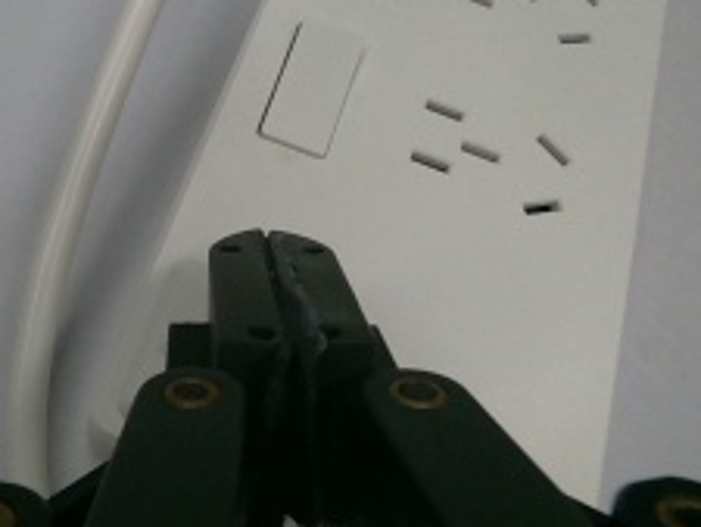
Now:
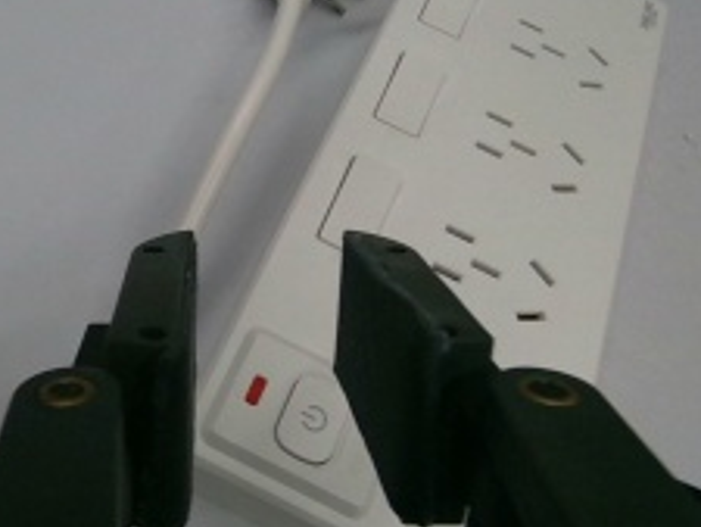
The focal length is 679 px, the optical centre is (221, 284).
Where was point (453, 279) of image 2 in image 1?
[439, 170]
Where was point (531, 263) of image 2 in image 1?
[538, 139]
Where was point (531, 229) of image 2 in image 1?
[535, 95]
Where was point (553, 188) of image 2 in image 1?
[560, 41]
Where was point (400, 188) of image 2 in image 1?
[362, 59]
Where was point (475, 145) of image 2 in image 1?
out of view
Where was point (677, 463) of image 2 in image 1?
out of view
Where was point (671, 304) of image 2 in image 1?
out of view
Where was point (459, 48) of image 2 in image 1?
out of view
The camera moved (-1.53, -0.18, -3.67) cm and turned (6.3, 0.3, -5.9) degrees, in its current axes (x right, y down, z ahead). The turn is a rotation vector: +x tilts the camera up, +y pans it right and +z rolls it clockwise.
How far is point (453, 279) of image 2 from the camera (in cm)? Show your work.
Match in image 1: (439, 170)
Lens distortion: small
Corrected for the turn = (439, 170) rotated by (-6.3, -0.3, 5.9) degrees = (439, 268)
Disparity in x = 439 − 453 = -14 px
Pixels from centre = 439 − 221 = 218 px
Depth = (focal length × move right − pixels from centre × move ahead) ÷ disparity = (679 × (-1.53) − 218 × (-3.67)) ÷ (-14) = (-1038.87 − (-800.06)) ÷ (-14) = -238.81 ÷ (-14) = 17.1 cm
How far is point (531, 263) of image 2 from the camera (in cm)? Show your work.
Match in image 1: (538, 139)
Lens distortion: small
Corrected for the turn = (538, 139) rotated by (-6.3, -0.3, 5.9) degrees = (538, 248)
Disparity in y = 248 − 263 = -15 px
Pixels from centre = 248 − 284 = -36 px
Depth = (focal length × move down − pixels from centre × move ahead) ÷ disparity = (679 × (-0.18) − (-36) × (-3.67)) ÷ (-15) = (-122.22 − 132.12) ÷ (-15) = -254.34 ÷ (-15) = 17.0 cm
